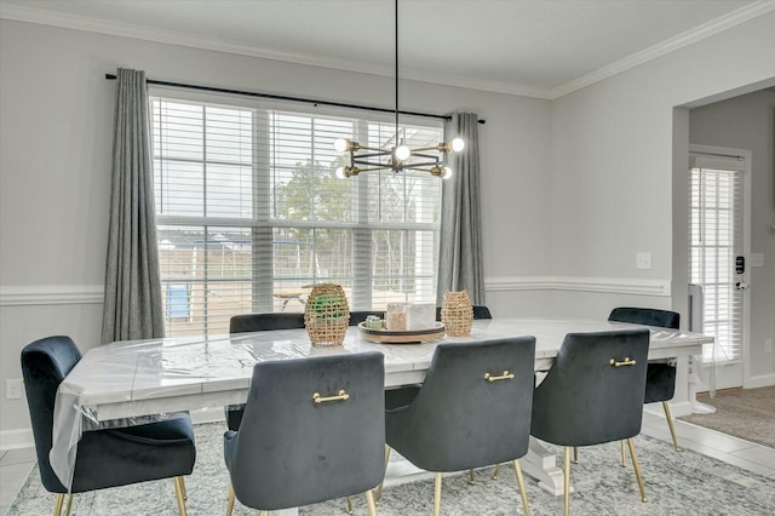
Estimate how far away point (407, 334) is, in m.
2.418
